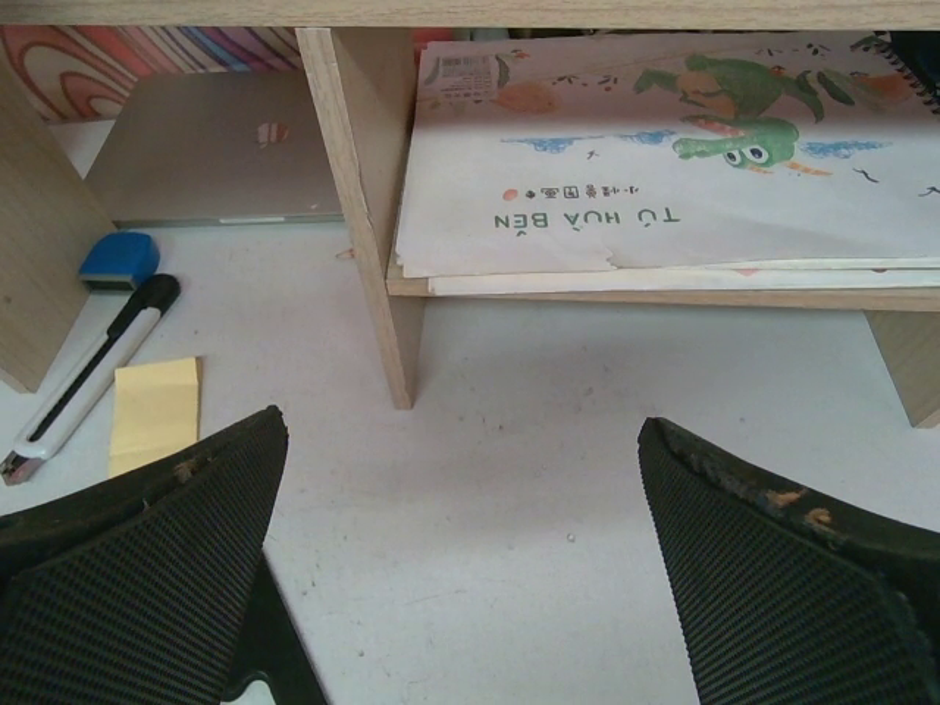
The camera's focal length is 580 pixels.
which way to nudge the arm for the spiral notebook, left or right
right
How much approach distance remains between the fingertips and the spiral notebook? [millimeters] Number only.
180
